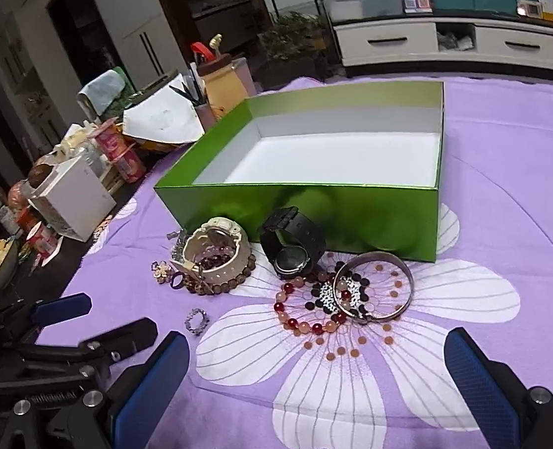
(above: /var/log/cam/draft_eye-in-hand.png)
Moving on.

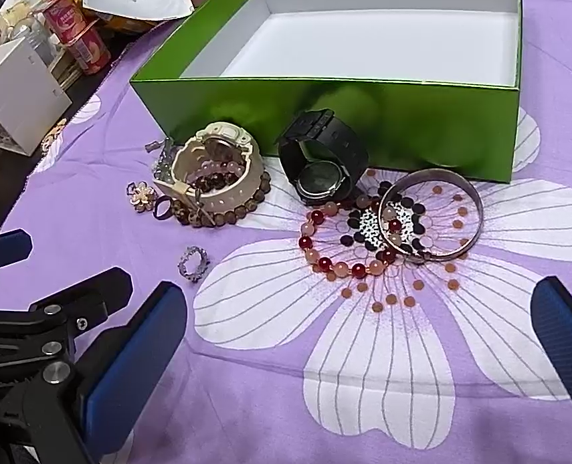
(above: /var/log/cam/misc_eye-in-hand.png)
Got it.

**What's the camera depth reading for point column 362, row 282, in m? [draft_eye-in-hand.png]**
About 0.227 m.

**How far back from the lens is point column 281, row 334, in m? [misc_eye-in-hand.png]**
Somewhere near 0.226 m.

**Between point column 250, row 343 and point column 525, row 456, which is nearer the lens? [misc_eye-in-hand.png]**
Point column 525, row 456 is nearer the lens.

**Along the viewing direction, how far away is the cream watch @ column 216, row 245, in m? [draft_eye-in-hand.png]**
0.300 m or so.

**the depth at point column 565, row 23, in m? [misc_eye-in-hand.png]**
The camera is 0.271 m from point column 565, row 23.

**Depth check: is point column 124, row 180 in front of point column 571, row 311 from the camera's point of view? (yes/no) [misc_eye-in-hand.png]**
No

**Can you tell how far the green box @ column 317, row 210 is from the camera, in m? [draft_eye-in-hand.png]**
Roughly 0.228 m.

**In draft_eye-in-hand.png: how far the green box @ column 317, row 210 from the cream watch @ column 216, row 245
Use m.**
roughly 0.120 m

